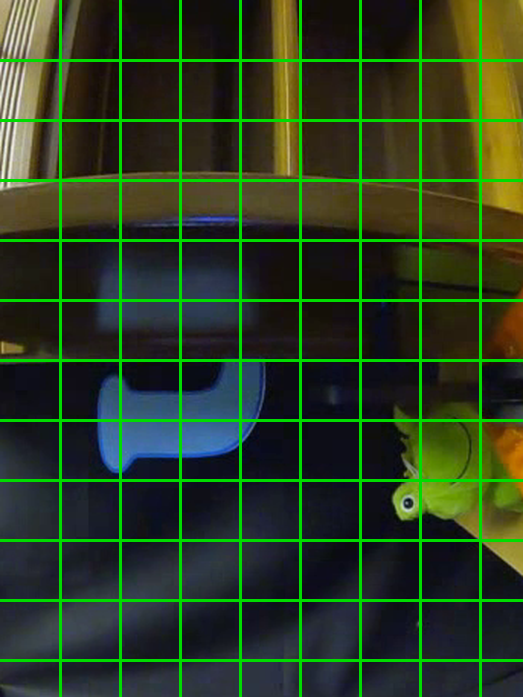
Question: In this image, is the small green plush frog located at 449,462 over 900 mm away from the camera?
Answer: No.

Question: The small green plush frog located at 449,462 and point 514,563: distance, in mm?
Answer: Around 227 mm, point to point.

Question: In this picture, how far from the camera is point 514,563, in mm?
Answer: Roughly 521 mm.

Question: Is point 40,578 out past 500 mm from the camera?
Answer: Yes.

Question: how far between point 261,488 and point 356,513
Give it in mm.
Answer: roughly 201 mm

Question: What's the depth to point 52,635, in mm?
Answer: Approximately 690 mm.

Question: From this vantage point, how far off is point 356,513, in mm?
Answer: It's 813 mm away.

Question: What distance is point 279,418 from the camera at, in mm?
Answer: 807 mm, roughly.

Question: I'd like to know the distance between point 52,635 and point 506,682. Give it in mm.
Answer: Straight line: 1014 mm.

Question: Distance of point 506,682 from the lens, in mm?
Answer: Somewhere near 693 mm.

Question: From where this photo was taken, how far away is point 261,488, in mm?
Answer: 790 mm, roughly.

